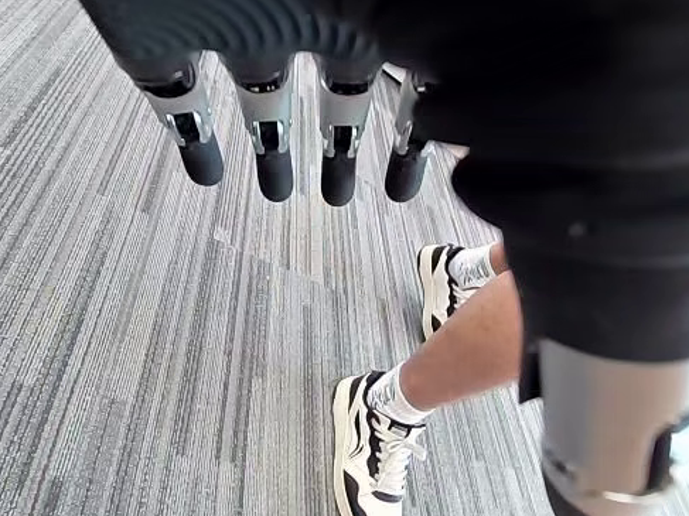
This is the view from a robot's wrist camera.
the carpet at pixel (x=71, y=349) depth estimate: 51 cm
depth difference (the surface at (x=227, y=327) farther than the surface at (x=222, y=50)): 61 cm
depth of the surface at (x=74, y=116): 70 cm
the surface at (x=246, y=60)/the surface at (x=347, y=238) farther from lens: the surface at (x=347, y=238)
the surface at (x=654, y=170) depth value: 4 cm
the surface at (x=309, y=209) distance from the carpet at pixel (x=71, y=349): 60 cm
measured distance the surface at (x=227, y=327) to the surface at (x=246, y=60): 64 cm
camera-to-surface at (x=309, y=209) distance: 100 cm
